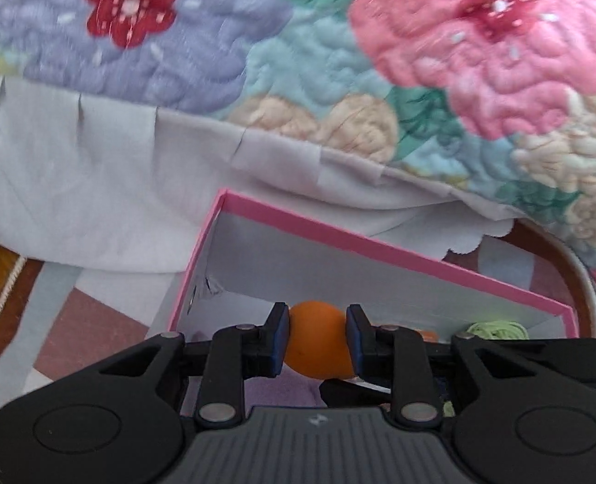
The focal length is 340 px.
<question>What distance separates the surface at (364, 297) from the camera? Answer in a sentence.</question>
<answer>Seen from the camera, the surface at (364, 297) lies at a depth of 8.9 in.</answer>
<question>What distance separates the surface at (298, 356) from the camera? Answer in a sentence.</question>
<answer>Seen from the camera, the surface at (298, 356) lies at a depth of 5.6 in.</answer>
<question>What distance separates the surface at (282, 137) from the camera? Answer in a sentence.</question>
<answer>Seen from the camera, the surface at (282, 137) lies at a depth of 7.8 in.</answer>
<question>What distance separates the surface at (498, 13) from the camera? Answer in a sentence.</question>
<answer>Seen from the camera, the surface at (498, 13) lies at a depth of 5.1 in.</answer>
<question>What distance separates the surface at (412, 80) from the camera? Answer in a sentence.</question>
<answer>Seen from the camera, the surface at (412, 80) lies at a depth of 7.0 in.</answer>
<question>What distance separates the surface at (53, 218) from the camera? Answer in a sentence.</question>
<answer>Seen from the camera, the surface at (53, 218) lies at a depth of 7.1 in.</answer>
